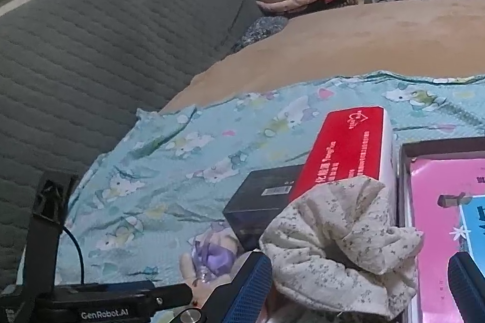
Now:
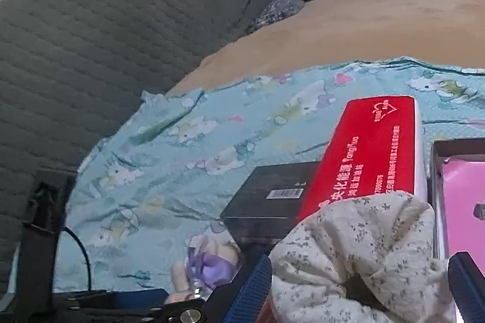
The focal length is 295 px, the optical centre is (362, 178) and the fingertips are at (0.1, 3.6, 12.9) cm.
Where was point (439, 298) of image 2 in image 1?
[397, 256]
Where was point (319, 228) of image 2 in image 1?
[303, 205]
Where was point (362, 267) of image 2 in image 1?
[336, 232]
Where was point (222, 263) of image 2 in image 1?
[225, 252]
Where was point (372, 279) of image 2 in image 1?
[344, 241]
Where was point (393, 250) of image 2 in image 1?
[359, 220]
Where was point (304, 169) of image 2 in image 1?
[292, 171]
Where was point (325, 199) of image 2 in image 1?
[308, 189]
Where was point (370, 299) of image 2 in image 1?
[344, 259]
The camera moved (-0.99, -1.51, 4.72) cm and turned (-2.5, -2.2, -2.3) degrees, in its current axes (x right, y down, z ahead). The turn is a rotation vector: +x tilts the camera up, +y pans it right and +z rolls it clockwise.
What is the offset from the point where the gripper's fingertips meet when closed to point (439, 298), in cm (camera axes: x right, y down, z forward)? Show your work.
In image 1: (397, 256)
Lens distortion: too large to triangulate
Depth ~ 11.8 cm
Right of the camera ~ 3.3 cm
Down from the camera ~ 5.3 cm
Offset = (right, down, depth) - fingertips = (3.3, 5.3, 11.8) - (0.1, 3.6, 12.9) = (3.2, 1.7, -1.1) cm
Between the fingers? maybe
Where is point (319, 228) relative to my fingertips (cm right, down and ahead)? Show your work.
In image 1: (303, 205)
Lens distortion: small
Without the rotation = (303, 205) rotated by (2.5, 2.2, 2.3) degrees = (314, 190)
Parallax in y = 190 - 228 = -38 px
Pixels from centre = 190 - 178 = 12 px
Depth = (focal length * move down - pixels from centre * move ahead) / parallax = (295 * (-1.51) - 12 * 4.72) / (-38) = (-445.45 - 56.64) / (-38) = -502.09 / (-38) = 13.2 cm
Right of the camera = (x - centre x) * depth / focal length = (319 - 362) * 13.2 / 295 = -1.9 cm
Down from the camera = (y - centre y) * depth / focal length = (228 - 178) * 13.2 / 295 = 2.2 cm
Offset = (right, down, depth) - fingertips = (-1.9, 2.2, 13.2) - (0.1, 3.6, 12.9) = (-2.0, -1.4, 0.3) cm
Between the fingers? maybe
